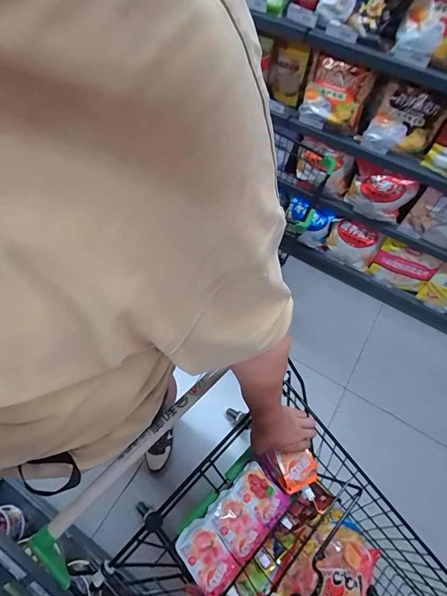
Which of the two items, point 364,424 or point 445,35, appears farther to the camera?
point 364,424

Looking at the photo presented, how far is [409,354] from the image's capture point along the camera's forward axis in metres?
1.78

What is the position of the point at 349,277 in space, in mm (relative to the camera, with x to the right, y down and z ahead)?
(703, -116, 1871)

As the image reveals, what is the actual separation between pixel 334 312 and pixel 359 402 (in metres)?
0.54

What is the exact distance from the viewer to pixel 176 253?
9.76 inches

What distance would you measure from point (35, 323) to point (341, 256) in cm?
174.6

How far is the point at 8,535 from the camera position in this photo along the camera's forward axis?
1.02 meters

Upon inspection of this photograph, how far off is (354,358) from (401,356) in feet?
0.77

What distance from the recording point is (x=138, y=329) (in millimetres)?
286

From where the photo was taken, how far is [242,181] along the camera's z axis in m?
0.21

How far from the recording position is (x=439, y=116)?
1.17 metres

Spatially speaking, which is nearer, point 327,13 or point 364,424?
point 327,13

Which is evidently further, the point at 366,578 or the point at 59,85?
the point at 366,578

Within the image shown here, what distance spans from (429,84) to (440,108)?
96 millimetres

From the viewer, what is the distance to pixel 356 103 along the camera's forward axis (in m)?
1.23

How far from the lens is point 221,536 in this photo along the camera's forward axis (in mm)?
681

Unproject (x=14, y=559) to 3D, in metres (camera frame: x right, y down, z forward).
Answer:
(-0.568, 0.712, 0.912)

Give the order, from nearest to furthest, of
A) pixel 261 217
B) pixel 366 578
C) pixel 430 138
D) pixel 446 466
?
pixel 261 217 → pixel 366 578 → pixel 430 138 → pixel 446 466

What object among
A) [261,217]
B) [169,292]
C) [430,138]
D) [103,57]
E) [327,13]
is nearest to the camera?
[103,57]

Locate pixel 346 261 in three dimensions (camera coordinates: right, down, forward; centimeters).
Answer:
(66.1, -19.7, 179.6)

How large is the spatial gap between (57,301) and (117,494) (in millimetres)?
1406

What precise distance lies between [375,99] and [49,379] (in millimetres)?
1455

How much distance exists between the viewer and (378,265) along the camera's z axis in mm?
1721
